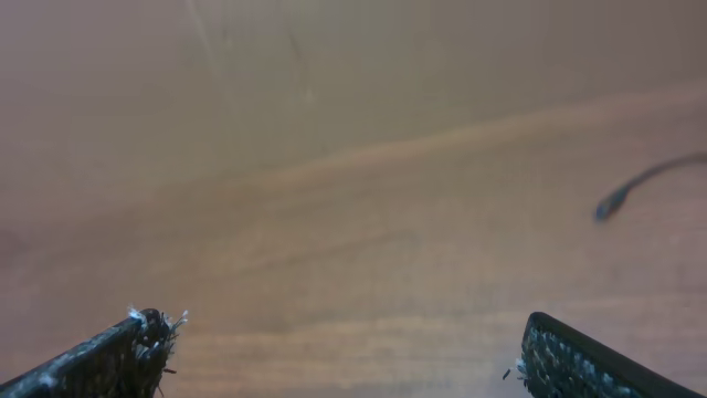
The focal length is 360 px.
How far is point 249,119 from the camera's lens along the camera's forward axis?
62.6cm

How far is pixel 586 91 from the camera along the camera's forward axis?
1.753 ft

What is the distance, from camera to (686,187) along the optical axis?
0.330 metres

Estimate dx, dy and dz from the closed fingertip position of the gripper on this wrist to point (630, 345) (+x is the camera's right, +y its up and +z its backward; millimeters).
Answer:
(180, -60, -133)

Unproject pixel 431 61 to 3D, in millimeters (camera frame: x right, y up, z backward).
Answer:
(122, 205, -541)

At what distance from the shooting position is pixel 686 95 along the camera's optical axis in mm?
468

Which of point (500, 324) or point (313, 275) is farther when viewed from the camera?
point (313, 275)

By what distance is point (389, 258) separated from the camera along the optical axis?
1.190 feet

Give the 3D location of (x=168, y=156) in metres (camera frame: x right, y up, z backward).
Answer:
(-0.350, 0.078, -0.686)

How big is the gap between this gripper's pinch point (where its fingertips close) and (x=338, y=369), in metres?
0.201

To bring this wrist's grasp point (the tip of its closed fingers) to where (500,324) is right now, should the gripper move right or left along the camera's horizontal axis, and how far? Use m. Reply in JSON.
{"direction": "right", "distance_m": 0.112}

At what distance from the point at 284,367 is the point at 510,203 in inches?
10.83

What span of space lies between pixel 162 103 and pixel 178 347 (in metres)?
0.458

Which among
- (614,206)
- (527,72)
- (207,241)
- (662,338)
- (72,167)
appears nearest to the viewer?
(662,338)

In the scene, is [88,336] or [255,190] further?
[255,190]

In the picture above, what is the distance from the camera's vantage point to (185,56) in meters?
0.585

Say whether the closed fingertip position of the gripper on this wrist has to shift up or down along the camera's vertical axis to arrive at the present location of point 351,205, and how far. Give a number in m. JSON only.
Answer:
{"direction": "up", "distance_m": 0.024}

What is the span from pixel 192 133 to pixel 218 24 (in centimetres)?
19.9

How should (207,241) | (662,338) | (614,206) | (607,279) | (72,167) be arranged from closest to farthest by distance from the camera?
(662,338)
(607,279)
(614,206)
(207,241)
(72,167)

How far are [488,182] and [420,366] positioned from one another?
9.69 inches

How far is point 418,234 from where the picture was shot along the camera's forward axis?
381mm

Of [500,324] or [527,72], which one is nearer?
[500,324]

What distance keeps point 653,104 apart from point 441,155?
0.927ft

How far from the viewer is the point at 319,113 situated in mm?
604

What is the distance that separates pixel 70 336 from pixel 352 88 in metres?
0.492

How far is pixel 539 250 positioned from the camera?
0.316 m

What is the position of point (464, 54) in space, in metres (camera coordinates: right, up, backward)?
(0.169, 0.211, -0.530)
